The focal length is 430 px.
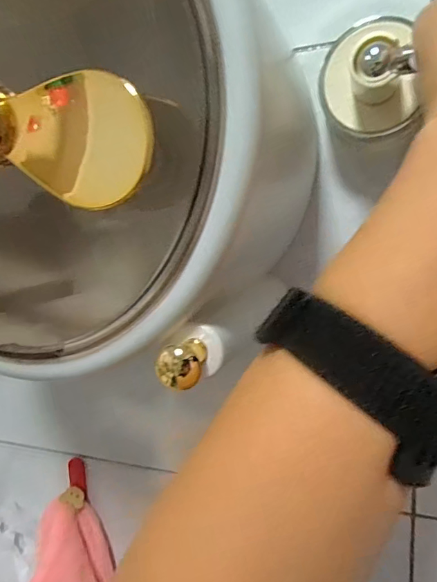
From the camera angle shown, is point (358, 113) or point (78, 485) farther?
point (78, 485)

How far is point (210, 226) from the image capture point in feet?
0.516

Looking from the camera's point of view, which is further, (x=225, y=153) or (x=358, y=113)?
(x=358, y=113)

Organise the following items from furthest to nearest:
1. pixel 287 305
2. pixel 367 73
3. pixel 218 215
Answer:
pixel 367 73, pixel 218 215, pixel 287 305

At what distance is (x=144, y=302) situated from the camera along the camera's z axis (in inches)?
6.59

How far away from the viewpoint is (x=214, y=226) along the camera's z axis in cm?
15.7

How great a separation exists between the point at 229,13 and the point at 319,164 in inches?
5.61

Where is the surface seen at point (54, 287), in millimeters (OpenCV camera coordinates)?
(-125, -2, 327)

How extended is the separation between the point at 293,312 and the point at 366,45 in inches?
5.60

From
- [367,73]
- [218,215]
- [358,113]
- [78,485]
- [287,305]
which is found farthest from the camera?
[78,485]

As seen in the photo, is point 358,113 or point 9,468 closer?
point 358,113

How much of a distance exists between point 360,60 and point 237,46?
8.4 centimetres

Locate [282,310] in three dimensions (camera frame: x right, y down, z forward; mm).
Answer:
(19, 6, 131)

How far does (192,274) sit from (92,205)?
0.144 ft

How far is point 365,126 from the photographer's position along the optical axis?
0.233 meters

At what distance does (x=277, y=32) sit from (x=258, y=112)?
143 millimetres

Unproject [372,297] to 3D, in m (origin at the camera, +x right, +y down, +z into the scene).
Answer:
(0.044, 0.002, 0.122)

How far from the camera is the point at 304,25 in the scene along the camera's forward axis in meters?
0.255

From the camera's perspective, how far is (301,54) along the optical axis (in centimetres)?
25.9

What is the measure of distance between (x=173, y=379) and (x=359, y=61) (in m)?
0.166

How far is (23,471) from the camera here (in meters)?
0.407

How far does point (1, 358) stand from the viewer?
0.197 meters

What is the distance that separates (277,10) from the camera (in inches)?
10.08
